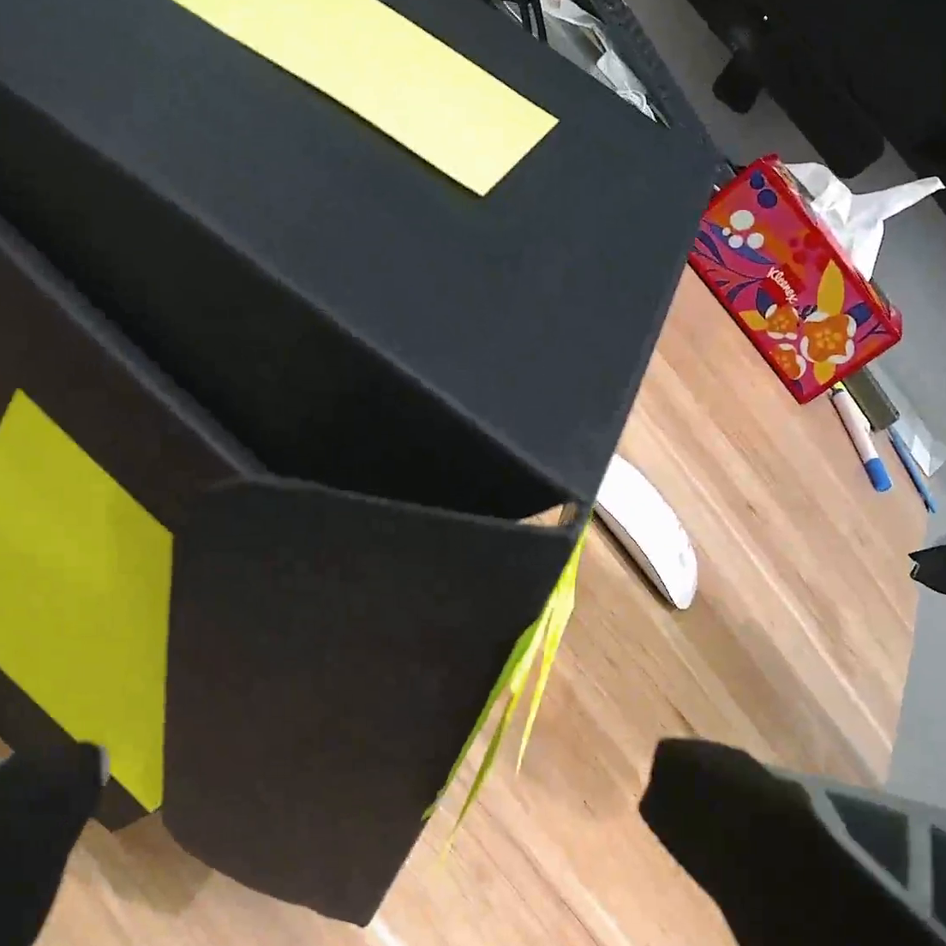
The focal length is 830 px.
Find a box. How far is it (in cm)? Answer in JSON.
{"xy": [777, 270], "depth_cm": 79.9}
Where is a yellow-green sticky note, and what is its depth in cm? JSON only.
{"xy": [320, 28], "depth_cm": 18.0}
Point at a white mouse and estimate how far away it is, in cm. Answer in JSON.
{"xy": [633, 506], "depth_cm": 49.4}
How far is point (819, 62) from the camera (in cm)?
97.5
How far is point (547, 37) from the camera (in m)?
0.90
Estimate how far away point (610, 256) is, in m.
0.17
